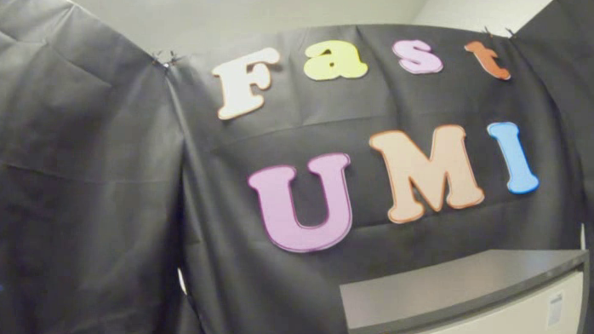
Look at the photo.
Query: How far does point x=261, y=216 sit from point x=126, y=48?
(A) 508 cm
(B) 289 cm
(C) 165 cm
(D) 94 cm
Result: D
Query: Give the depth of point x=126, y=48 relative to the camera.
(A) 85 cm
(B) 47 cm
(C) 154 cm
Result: A
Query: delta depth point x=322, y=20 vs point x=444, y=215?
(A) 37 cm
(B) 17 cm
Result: A
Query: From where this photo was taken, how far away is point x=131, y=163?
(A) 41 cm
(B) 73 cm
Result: B
